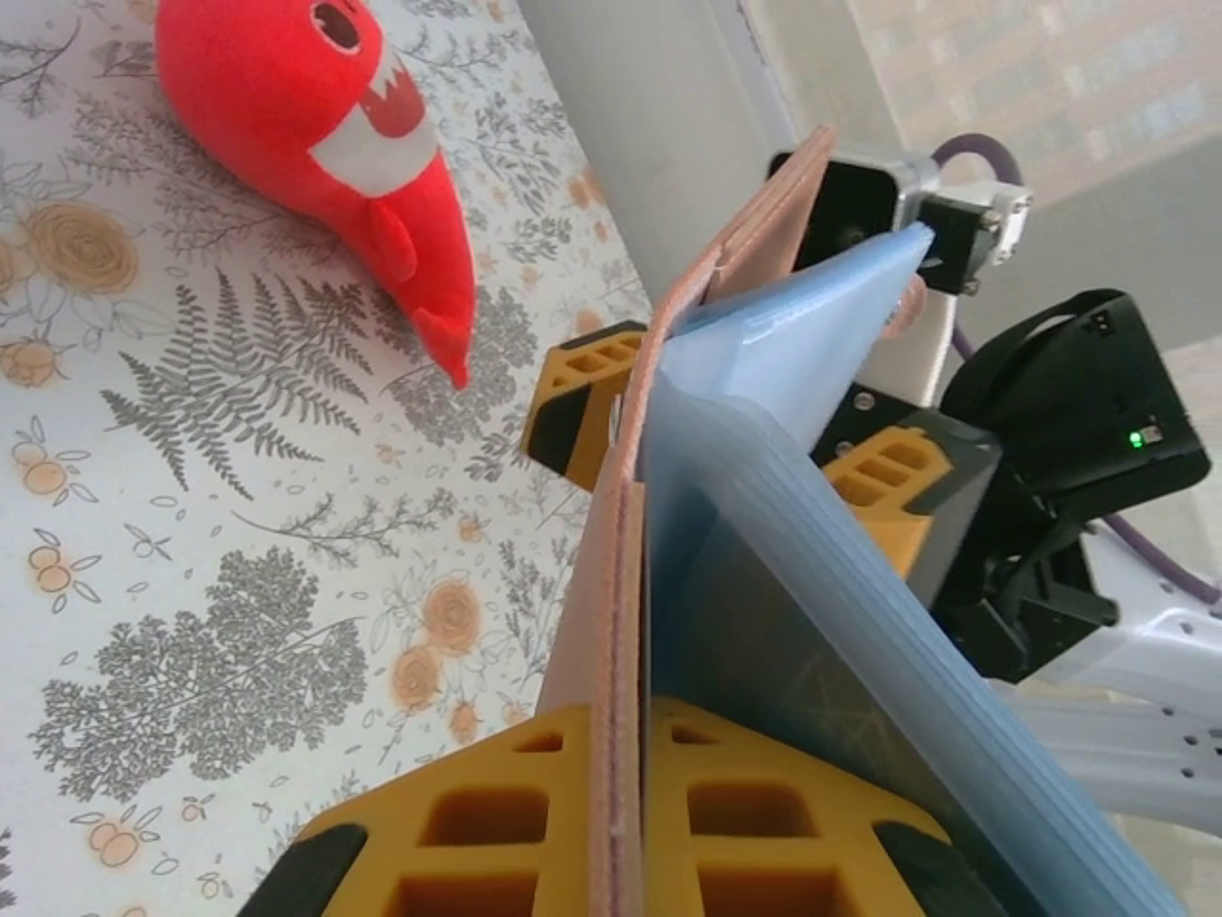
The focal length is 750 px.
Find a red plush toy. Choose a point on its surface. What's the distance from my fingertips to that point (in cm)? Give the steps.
Where the fingertips would meet: at (618, 739), depth ≈ 9.3 cm
Red plush toy: at (294, 90), depth ≈ 30.7 cm
Ahead = object depth - fingertip depth = 30.7 - 9.3 = 21.4 cm
Right of the fingertips ≈ -12.9 cm
Down from the fingertips ≈ -18.7 cm
Straight-line distance = √(ahead² + right² + down²) = √(21.4² + (-12.9)² + (-18.7)²) = 31.2 cm
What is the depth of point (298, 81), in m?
0.307
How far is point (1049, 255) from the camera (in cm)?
64.5
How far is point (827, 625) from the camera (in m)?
0.075
